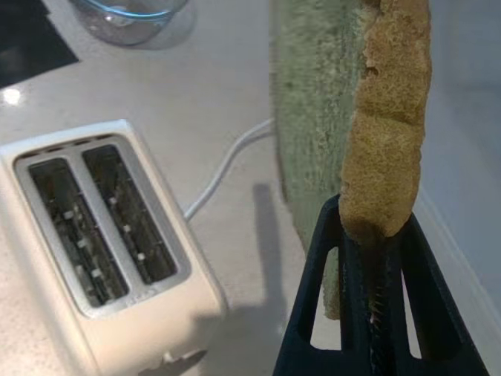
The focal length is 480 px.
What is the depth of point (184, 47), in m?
0.699
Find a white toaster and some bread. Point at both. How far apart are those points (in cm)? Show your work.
White toaster: pixel (101, 253), depth ~ 38.4 cm
Bread: pixel (387, 114), depth ~ 8.3 cm
Difference in the image plane ~ 19.1 cm
Depth difference = 38.4 - 8.3 = 30.1 cm
Total distance = sqrt(difference in the image plane**2 + depth difference**2) = sqrt(19.1**2 + 30.1**2) = 35.6 cm
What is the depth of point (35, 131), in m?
0.558
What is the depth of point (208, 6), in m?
0.752
